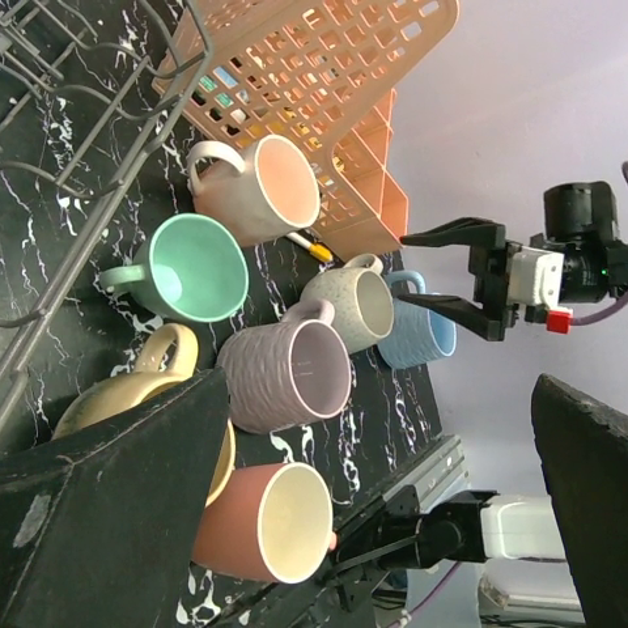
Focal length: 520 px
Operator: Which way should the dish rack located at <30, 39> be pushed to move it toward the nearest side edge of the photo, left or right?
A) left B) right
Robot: A)
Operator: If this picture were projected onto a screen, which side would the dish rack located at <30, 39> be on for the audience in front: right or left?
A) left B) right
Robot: A)
